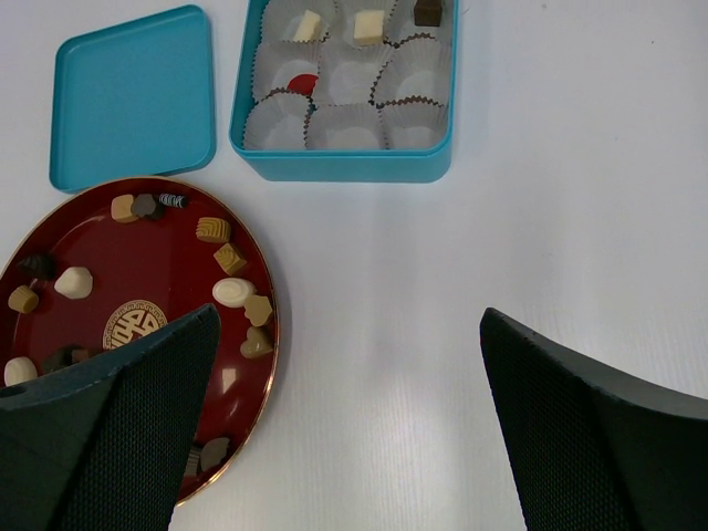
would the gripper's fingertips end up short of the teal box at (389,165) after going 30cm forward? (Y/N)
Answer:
N
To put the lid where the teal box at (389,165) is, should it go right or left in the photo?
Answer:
right
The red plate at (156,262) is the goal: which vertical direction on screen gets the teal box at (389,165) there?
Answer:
down
